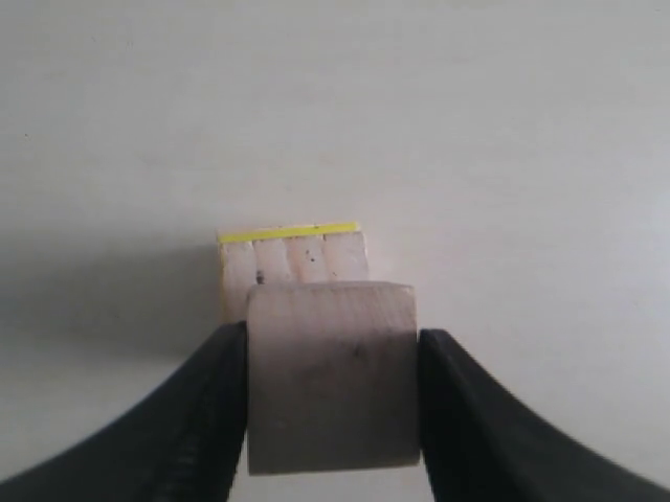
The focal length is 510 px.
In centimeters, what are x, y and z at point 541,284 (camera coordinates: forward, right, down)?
(37.5, 15.1, 4.1)

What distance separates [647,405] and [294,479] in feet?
1.311

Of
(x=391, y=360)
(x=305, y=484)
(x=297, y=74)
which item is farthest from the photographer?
(x=297, y=74)

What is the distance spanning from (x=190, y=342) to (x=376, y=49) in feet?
0.806

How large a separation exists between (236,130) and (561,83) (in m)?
0.247

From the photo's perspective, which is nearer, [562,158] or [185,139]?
[185,139]

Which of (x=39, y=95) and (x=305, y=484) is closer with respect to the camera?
(x=305, y=484)

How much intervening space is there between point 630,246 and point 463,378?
1.155 ft

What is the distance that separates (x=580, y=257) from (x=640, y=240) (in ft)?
0.162

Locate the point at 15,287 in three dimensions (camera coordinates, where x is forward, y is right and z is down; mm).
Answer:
(333, -203, 38)

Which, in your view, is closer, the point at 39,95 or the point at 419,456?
the point at 419,456

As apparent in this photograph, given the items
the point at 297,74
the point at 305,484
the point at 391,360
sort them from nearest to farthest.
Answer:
1. the point at 305,484
2. the point at 391,360
3. the point at 297,74

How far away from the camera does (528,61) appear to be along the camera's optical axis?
0.393 meters

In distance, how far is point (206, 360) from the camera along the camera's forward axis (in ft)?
0.322

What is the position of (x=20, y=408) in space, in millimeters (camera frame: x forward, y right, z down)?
(325, -195, 113)

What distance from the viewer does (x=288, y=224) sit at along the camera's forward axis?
1.173ft

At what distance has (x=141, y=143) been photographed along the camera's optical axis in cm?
35.3

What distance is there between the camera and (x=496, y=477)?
71 mm

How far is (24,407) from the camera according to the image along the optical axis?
0.326 metres

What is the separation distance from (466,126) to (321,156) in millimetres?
110

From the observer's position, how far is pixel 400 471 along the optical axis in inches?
2.54

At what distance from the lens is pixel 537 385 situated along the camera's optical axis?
366mm

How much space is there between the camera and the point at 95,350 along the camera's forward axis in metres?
0.334
